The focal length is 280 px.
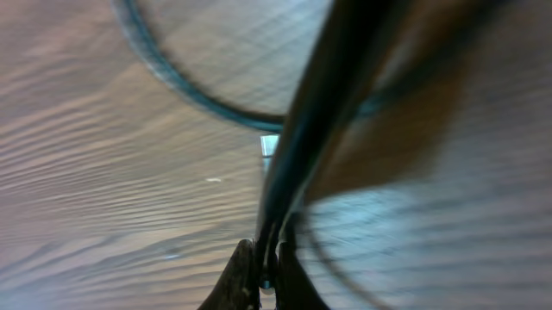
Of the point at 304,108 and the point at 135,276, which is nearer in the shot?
the point at 304,108

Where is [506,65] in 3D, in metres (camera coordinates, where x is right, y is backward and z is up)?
(0.056, -0.067, 0.021)

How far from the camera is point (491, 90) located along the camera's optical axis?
0.230 feet

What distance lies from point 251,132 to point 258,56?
26 millimetres

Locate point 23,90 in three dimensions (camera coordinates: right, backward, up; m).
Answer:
(-0.114, -0.126, 0.029)

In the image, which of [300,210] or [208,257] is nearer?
[300,210]

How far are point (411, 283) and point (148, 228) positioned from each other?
0.125 meters

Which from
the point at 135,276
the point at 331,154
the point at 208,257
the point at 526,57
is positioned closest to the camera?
the point at 526,57

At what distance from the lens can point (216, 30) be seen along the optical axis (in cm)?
8.5

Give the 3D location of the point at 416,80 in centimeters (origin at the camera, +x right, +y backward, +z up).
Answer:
(3.8, -7.5, 2.0)

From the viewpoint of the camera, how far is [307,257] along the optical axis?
0.118 metres

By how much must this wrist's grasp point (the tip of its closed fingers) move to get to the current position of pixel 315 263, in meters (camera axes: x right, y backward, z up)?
(0.018, -0.023, -0.012)

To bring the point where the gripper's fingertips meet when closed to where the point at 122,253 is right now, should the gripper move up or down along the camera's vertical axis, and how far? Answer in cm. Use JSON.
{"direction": "down", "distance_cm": 2.5}

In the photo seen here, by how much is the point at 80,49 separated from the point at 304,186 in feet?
0.325

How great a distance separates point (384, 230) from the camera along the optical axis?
0.327 feet

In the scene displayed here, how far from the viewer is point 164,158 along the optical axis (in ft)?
0.386

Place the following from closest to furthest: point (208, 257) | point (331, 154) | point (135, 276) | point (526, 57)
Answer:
1. point (526, 57)
2. point (331, 154)
3. point (208, 257)
4. point (135, 276)

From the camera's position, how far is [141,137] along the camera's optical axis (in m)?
0.116

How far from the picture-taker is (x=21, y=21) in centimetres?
10.8

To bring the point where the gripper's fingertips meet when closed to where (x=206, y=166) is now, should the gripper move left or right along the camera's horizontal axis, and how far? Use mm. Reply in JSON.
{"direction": "left", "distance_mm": 27}

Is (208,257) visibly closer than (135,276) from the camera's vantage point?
Yes

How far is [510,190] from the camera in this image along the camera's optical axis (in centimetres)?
8.0

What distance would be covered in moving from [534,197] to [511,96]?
3.2cm

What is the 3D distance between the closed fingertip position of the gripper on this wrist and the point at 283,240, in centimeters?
2.4

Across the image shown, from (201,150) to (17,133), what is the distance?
0.110 metres

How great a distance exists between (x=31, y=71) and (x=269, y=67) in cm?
10.8

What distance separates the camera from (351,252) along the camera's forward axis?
109 millimetres
